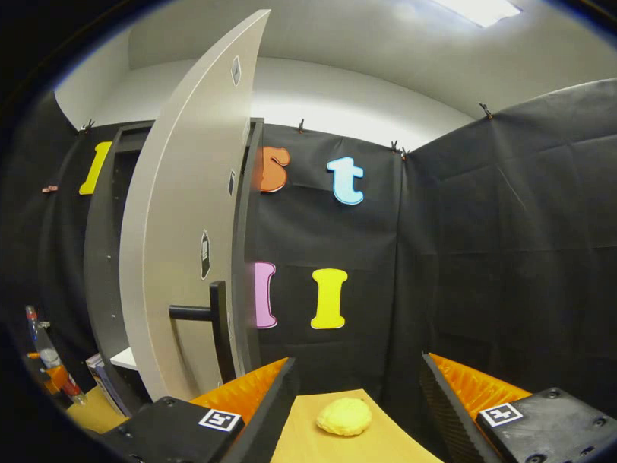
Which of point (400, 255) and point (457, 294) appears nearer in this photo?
point (457, 294)

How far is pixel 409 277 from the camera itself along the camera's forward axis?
2.970 feet

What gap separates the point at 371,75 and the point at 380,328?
6.334 feet

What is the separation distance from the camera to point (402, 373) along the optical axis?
32.39 inches

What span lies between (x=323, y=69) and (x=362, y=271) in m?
1.529

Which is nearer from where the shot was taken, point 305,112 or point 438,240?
point 438,240

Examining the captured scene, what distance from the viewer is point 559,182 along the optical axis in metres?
0.351

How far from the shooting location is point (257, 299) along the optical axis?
875 millimetres

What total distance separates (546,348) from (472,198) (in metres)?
0.565

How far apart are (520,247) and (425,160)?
23.12 inches

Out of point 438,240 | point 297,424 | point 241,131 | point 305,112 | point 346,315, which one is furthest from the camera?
point 305,112

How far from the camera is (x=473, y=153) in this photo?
0.646 m

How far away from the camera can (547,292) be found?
13.96 inches

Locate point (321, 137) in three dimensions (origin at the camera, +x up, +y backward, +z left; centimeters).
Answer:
(47.7, -103.0, -4.4)

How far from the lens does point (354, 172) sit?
3.370 ft

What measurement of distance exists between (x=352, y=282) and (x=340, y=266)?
0.091m

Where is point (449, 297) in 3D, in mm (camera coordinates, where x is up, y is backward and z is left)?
(-247, -681, -460)

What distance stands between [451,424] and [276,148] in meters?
1.046

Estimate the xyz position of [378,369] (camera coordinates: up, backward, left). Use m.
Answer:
(-0.720, -0.921, -0.292)

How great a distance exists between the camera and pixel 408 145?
117.9cm

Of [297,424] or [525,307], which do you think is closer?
[525,307]

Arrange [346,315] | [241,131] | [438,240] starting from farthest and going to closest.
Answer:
[346,315] → [438,240] → [241,131]

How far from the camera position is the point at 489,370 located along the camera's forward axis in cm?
44.3
